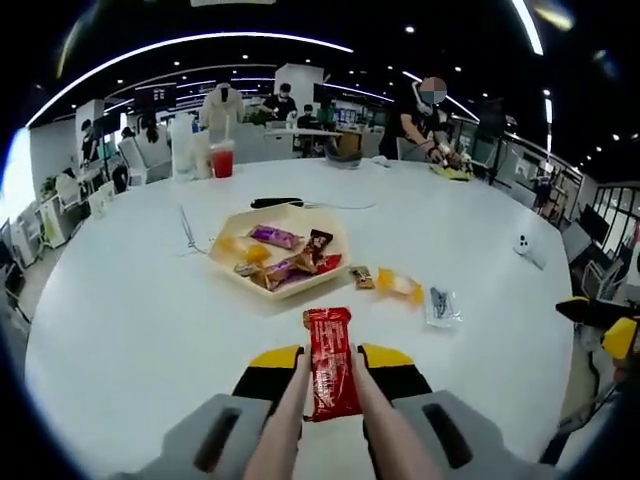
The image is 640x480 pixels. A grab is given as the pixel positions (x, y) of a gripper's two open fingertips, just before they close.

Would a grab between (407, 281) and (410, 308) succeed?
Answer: Yes

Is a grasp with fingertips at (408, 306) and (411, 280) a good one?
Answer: Yes

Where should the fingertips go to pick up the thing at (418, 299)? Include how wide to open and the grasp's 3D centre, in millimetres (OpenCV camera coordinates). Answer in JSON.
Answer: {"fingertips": [[424, 284], [446, 332]], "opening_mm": 88, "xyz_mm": [148, 79, 253]}

